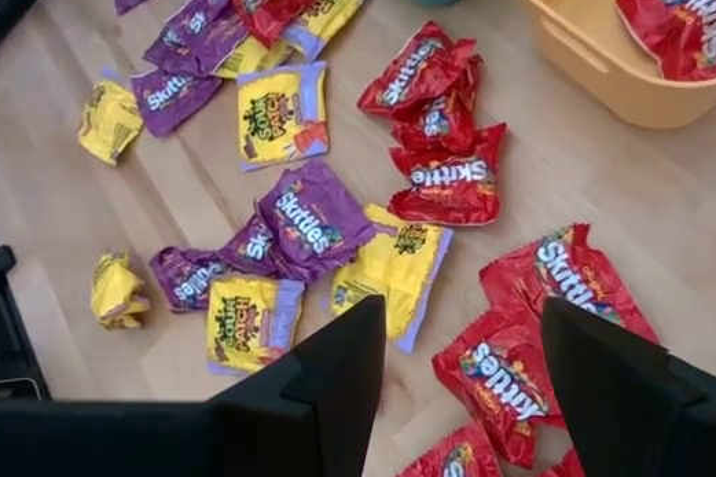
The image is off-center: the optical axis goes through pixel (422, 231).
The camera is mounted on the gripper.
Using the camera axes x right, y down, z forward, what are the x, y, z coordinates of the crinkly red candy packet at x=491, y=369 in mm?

39, 76, 249

